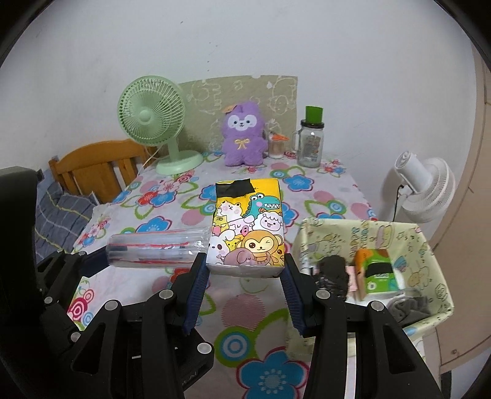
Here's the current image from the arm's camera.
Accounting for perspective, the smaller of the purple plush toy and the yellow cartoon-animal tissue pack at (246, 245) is the yellow cartoon-animal tissue pack.
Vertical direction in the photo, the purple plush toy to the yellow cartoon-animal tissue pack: down.
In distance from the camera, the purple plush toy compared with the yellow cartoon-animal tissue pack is farther.
